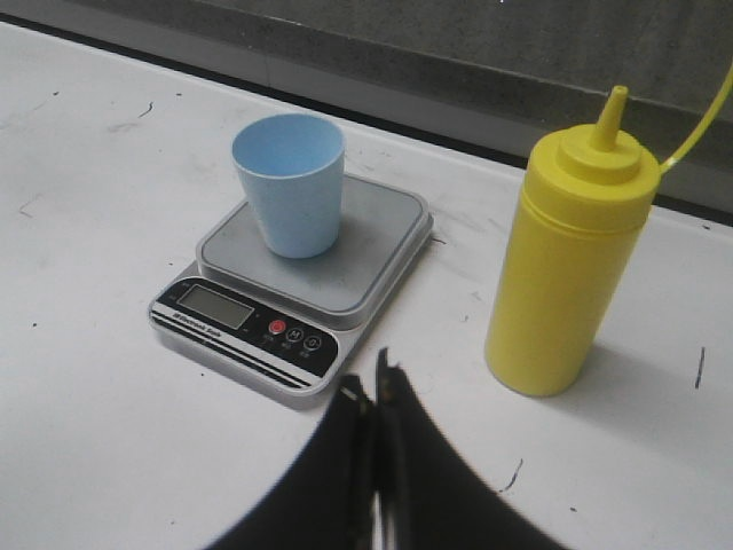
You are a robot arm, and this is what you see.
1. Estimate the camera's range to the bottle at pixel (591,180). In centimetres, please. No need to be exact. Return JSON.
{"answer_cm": 26}
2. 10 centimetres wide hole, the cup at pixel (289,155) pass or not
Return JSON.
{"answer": true}
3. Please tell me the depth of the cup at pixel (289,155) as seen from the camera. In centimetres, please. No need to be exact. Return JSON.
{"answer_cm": 40}
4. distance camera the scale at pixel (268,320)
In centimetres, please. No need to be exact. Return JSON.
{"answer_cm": 39}
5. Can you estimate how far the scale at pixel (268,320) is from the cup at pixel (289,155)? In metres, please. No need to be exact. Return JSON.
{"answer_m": 0.12}
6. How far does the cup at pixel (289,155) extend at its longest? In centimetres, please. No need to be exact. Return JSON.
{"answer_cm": 10}
